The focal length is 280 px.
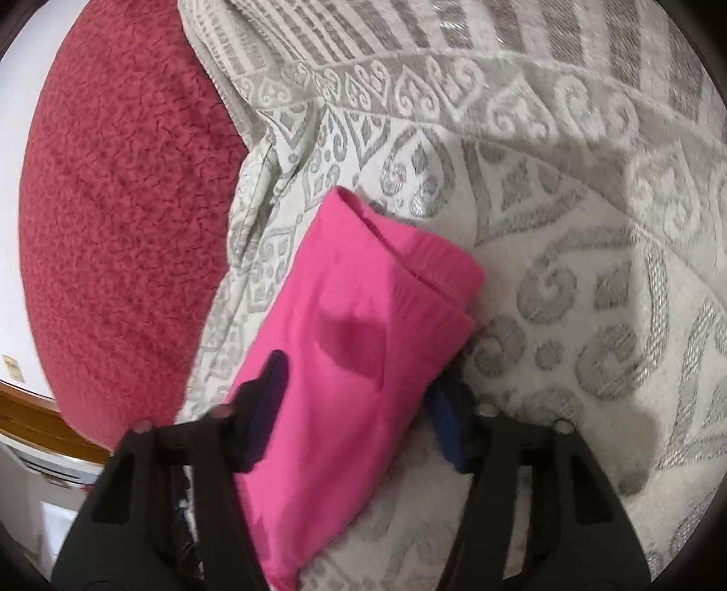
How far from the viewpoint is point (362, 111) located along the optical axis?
0.17 metres

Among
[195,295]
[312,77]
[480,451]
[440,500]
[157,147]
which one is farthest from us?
[195,295]

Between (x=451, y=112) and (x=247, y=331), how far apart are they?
0.31 meters

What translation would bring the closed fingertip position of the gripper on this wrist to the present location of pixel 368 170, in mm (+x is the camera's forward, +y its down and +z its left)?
(63, -122, -11)

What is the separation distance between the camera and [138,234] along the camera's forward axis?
0.29 meters

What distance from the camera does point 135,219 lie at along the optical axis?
0.28 m

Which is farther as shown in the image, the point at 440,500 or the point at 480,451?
the point at 440,500

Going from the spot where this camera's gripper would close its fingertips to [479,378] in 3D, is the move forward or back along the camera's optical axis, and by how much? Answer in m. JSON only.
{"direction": "back", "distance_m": 0.033}

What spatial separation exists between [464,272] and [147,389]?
643 mm

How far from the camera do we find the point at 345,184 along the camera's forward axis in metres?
0.22

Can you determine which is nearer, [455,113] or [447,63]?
[447,63]

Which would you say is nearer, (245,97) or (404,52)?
(404,52)

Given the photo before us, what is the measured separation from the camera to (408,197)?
15.3cm

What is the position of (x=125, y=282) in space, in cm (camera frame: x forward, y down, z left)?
(31.6, -0.7, 33.7)

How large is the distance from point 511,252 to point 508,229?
0.033ft

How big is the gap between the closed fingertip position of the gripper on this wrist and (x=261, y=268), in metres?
0.22

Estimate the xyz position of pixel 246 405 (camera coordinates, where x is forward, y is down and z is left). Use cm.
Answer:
(7.8, 3.7, 3.3)

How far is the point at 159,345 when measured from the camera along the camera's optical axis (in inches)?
15.73

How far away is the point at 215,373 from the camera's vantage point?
35.7 centimetres

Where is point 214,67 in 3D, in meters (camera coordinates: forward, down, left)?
(0.203, -0.238, 0.149)

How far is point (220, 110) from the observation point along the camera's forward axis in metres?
0.25

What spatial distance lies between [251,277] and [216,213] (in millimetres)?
101

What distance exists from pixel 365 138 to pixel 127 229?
32.7 cm

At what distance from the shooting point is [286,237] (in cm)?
29.0

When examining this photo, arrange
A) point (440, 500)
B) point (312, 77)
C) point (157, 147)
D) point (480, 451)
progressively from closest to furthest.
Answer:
point (480, 451), point (440, 500), point (312, 77), point (157, 147)

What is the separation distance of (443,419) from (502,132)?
11.1cm

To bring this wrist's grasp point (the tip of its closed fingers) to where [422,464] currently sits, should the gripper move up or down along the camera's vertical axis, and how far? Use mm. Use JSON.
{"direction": "down", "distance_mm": 41}
